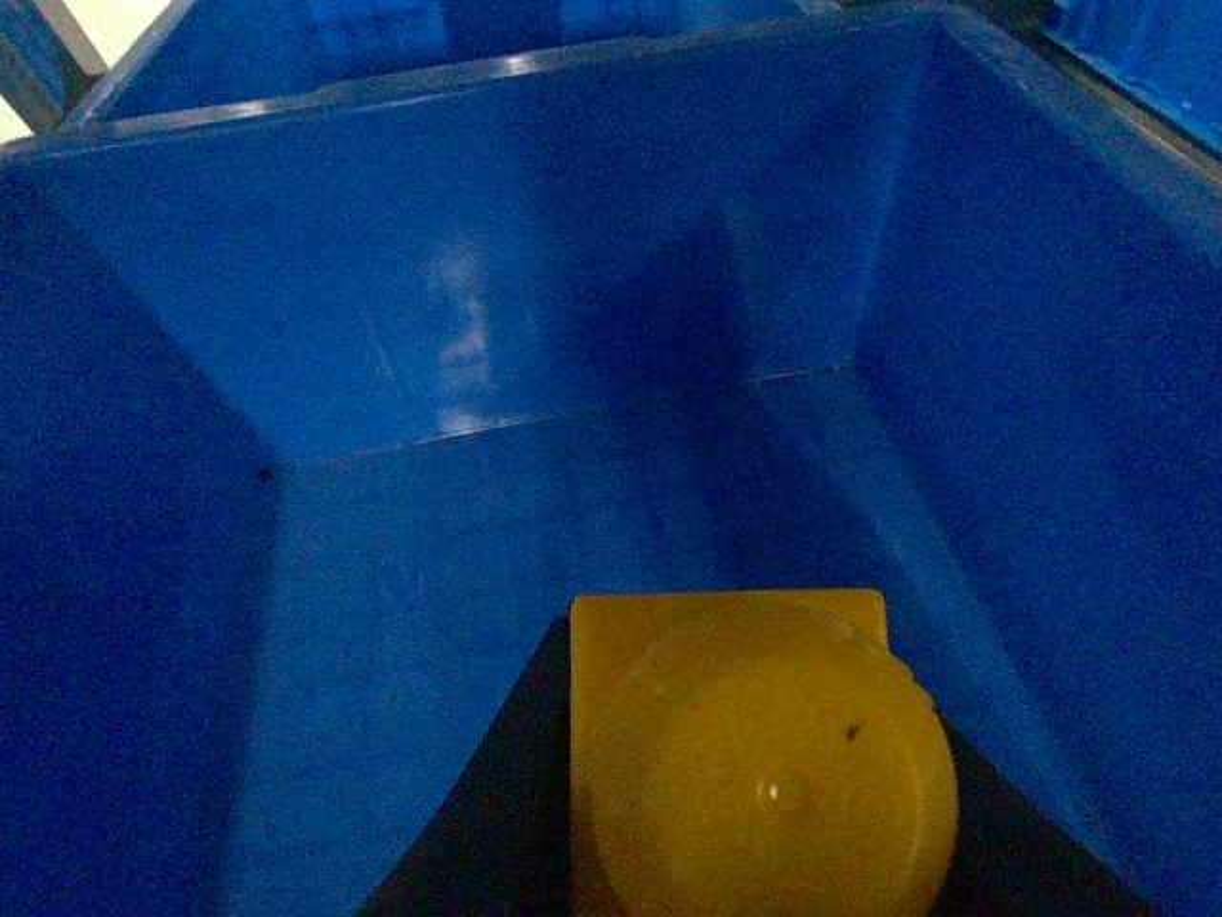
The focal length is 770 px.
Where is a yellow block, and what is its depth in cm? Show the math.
Pixel: (766, 772)
Edge pixels: (573, 753), (948, 753)
Apparent size = 948 - 573 = 375 px
Actual size ≈ 3.3 cm
Depth = focal length * actual size / apparent size = 770 * 3.3 / 375 = 6.8 cm
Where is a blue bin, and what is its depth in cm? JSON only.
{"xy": [829, 300], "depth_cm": 35.9}
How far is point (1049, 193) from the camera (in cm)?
22.7
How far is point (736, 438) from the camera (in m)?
0.37
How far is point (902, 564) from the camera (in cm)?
32.0
